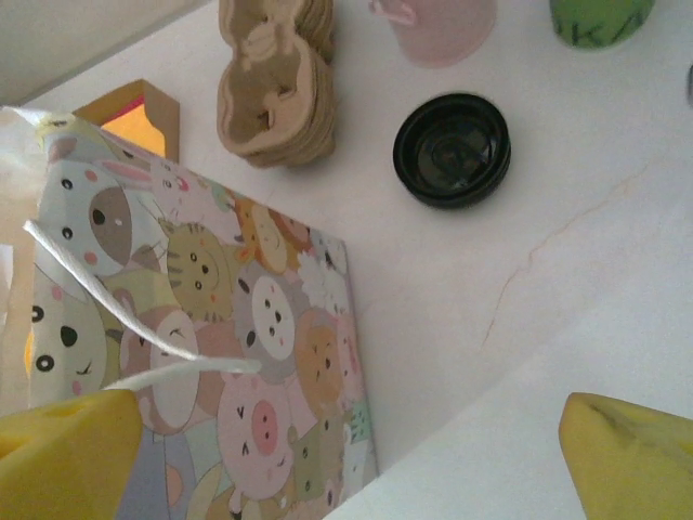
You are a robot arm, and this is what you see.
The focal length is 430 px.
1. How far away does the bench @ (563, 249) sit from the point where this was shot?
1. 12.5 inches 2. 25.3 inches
1
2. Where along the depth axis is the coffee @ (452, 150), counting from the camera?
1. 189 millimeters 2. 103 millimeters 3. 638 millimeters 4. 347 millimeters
4
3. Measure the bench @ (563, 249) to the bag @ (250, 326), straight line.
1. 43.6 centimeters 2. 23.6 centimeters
2
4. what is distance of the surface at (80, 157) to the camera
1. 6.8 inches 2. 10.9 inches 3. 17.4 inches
1
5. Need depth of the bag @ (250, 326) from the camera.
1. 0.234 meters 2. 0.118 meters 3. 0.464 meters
1
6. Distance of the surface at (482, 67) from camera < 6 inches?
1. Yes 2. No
2
